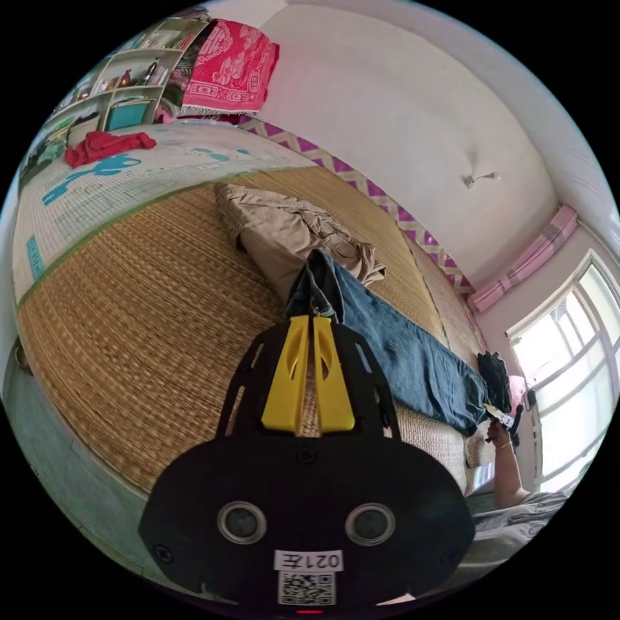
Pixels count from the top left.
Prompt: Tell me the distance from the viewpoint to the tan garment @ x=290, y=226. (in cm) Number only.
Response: 47.0

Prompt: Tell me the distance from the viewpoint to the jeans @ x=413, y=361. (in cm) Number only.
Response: 48.1

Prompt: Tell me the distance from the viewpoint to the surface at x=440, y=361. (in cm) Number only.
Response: 59.6

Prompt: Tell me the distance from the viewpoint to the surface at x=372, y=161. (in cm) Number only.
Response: 165.3

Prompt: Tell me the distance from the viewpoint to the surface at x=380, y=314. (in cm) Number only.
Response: 49.3

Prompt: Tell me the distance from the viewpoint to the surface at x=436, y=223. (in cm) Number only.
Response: 191.2

